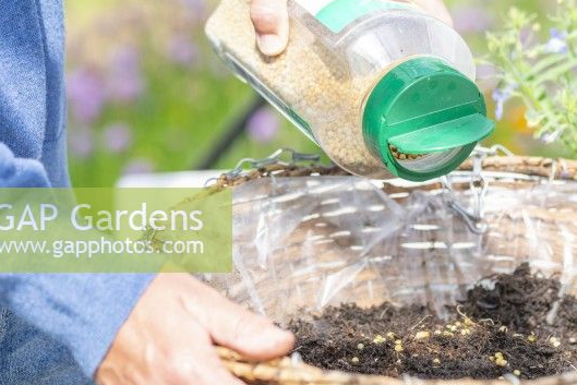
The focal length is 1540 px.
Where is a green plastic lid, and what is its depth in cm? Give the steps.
Location: (424, 119)
Endpoints: (368, 145), (480, 92)
Size in pixels = √((480 - 368)² + (145 - 92)²) = 124 px
Actual size ≈ 7.2 cm
Depth = focal length · actual size / size in pixels = 1540 · 7.2 / 124 = 89.4 cm
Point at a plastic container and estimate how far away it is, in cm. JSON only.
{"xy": [360, 72], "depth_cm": 92.1}
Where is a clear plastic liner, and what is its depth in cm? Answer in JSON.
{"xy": [458, 255], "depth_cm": 107.0}
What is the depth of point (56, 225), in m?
0.792
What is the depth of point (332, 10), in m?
0.925
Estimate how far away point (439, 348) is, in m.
0.983
